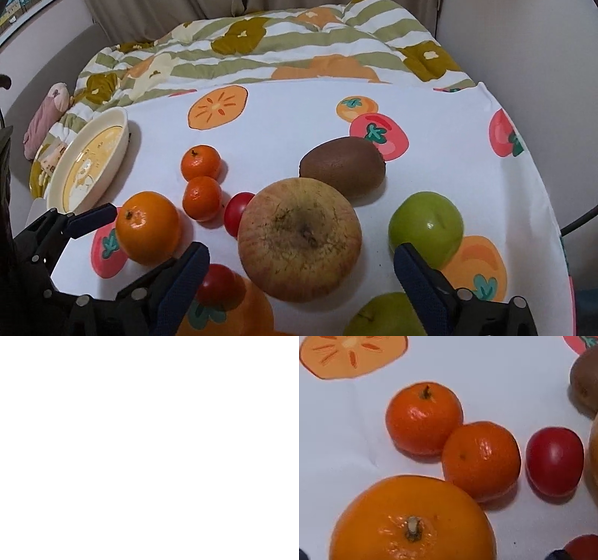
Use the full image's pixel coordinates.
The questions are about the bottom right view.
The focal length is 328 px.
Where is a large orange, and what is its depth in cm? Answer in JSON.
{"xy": [412, 556], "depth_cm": 9.4}
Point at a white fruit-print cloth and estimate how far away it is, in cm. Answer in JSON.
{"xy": [483, 352], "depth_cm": 22.1}
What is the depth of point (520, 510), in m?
0.15
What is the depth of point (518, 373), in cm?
20.8
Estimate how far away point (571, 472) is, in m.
0.14
